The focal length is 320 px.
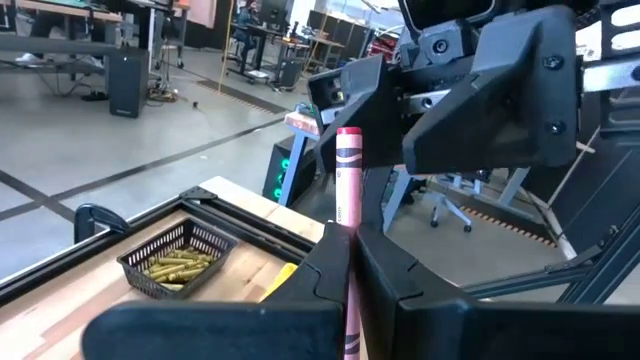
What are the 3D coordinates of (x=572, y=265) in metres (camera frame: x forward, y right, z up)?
(0.479, 0.375, -0.124)

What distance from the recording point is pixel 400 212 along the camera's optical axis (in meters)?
3.01

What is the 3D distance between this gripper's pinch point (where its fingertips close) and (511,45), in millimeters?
92

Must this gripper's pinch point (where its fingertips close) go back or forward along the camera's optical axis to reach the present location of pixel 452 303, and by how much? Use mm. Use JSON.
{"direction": "back", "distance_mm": 66}

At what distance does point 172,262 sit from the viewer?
53.5 cm

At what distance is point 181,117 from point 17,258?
2.37m

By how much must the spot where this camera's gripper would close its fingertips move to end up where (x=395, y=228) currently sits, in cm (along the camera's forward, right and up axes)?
(260.3, 60.5, -36.3)

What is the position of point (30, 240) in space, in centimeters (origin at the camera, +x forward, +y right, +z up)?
(156.1, -142.0, -28.1)

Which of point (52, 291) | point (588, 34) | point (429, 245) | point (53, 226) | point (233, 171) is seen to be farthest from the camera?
point (233, 171)

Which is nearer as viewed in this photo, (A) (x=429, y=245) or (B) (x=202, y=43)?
(A) (x=429, y=245)

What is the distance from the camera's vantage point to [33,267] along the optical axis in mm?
459

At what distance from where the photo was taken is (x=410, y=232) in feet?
8.96

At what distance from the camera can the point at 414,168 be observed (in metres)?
0.10

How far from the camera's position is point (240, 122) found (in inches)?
156.04

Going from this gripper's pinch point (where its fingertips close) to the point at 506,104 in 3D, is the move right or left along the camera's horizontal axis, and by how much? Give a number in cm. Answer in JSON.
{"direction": "right", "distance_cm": 6.4}

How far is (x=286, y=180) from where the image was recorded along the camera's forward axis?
6.012 ft

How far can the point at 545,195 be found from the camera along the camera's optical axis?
4123mm

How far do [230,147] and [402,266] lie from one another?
3.31 metres

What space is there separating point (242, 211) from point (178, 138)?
2681mm

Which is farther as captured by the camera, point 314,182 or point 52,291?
point 314,182

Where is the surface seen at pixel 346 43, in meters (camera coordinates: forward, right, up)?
(5.376, 0.407, 2.319)

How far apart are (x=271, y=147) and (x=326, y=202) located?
1274 mm

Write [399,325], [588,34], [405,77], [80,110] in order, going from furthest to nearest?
[80,110] > [405,77] > [588,34] > [399,325]

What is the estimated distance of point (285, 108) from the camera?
4929 millimetres

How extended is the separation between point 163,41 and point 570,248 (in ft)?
18.25

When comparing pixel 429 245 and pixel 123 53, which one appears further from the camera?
pixel 123 53

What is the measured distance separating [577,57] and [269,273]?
0.56m
